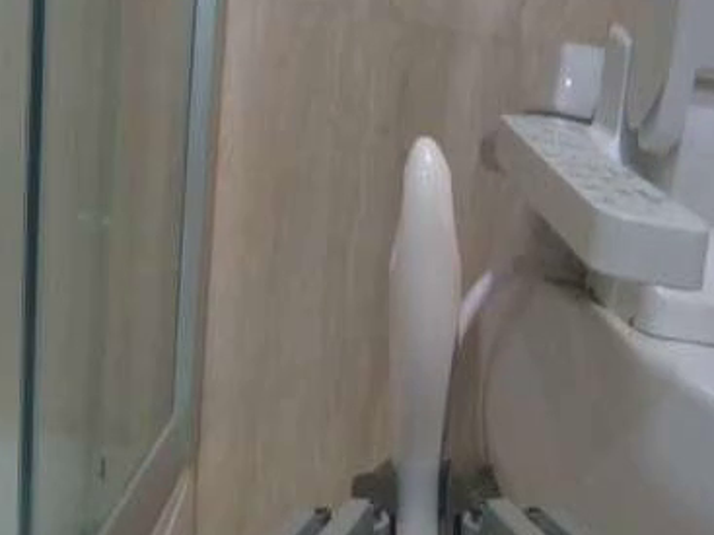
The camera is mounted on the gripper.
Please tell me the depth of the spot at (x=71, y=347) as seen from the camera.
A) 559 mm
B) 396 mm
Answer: A
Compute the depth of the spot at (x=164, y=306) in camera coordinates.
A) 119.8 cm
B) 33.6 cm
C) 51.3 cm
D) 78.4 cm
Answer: D
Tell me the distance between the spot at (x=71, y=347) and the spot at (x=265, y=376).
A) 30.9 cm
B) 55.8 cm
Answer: A
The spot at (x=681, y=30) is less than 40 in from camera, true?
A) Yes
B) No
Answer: A
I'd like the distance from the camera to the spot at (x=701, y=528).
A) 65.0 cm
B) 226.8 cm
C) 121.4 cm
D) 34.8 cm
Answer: D
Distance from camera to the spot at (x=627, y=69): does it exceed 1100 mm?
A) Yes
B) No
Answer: B
